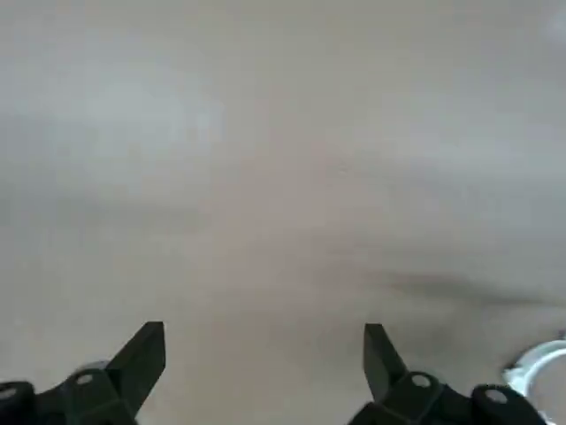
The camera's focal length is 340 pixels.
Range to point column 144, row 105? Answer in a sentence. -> From where the picture was taken, point column 144, row 105 is about 41.3 cm away.
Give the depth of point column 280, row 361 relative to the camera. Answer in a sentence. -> The distance from the camera to point column 280, row 361 comes out to 47.7 cm.
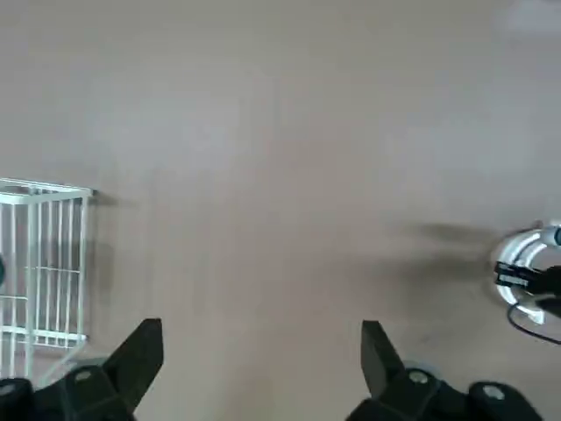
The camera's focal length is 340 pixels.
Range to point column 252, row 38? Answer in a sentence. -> From where the picture was taken, point column 252, row 38 is about 60.6 cm away.
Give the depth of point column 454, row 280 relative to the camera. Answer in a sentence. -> The distance from the camera to point column 454, row 280 comes out to 65.2 cm.
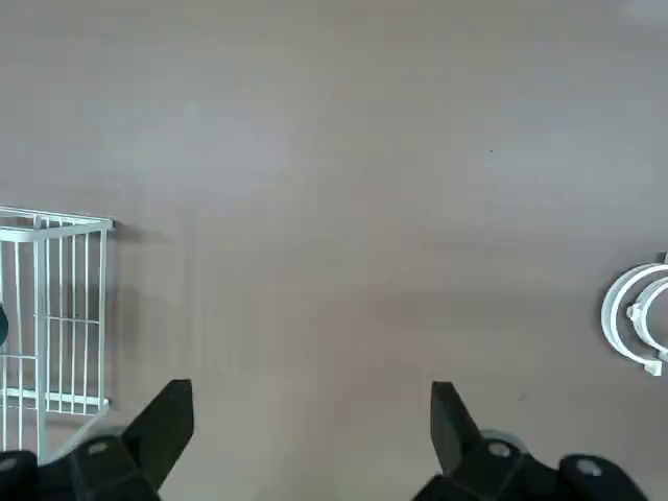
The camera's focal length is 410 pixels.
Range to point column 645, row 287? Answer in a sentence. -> From where the picture was taken, point column 645, row 287 is about 62.8 cm away.
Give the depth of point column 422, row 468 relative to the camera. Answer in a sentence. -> The distance from the camera to point column 422, row 468 comes out to 67.7 cm.
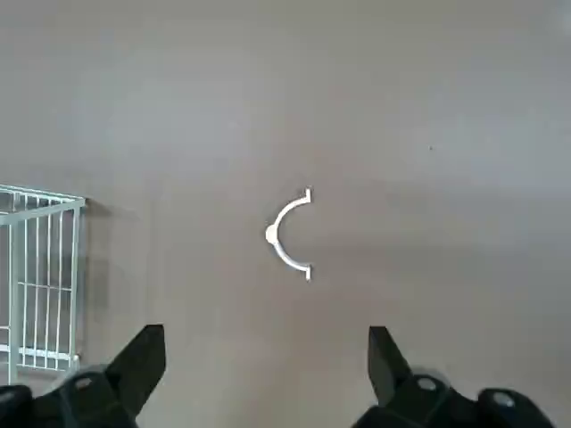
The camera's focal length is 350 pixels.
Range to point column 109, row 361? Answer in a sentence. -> From where the picture was taken, point column 109, row 361 is about 63.5 cm away.
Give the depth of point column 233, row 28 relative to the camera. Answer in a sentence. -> The distance from the camera to point column 233, row 28 comes out to 53.7 cm.
